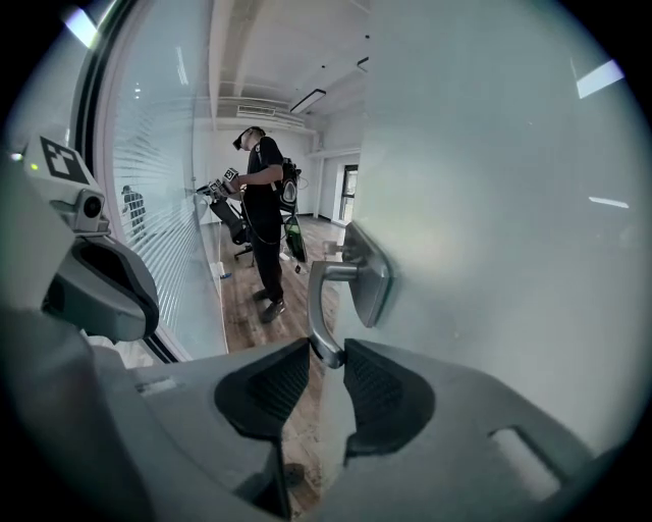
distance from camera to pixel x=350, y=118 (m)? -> 2.969 m
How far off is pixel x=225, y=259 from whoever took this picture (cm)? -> 203.6 cm
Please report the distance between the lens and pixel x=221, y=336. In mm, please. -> 1005 mm
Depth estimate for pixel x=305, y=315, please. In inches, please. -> 55.9 in
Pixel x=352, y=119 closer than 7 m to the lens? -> Yes
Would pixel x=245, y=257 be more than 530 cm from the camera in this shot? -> No
